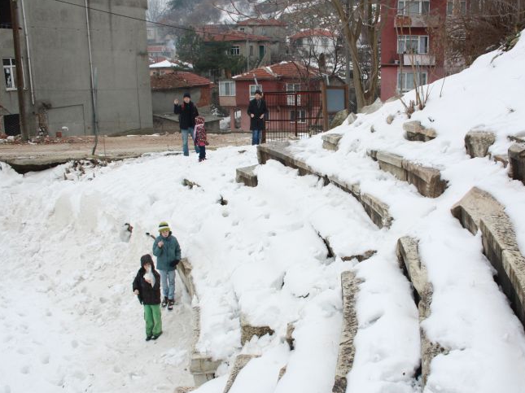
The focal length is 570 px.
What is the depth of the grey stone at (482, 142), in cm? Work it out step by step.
Opposite edges: (464, 140), (495, 140)
Real size ≈ 32.8 cm
Apparent size = 495 − 464 = 31 px
Distance = focal length × real size / apparent size = 570 × 32.8 / 31 = 603.1 cm
